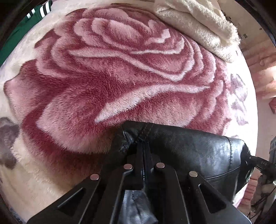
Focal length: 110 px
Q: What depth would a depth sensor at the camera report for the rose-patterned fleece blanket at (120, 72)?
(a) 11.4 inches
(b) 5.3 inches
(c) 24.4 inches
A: b
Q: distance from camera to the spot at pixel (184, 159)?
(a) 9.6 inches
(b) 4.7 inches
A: b
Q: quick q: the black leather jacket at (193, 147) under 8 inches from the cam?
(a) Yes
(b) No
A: a
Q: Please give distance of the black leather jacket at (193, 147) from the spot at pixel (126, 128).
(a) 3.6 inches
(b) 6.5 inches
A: a
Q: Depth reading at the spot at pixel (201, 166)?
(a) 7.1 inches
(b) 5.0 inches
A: b
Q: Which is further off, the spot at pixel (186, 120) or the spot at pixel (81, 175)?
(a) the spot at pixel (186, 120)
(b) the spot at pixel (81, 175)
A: a
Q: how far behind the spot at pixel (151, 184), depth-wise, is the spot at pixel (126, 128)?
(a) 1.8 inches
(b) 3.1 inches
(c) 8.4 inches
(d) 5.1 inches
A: a
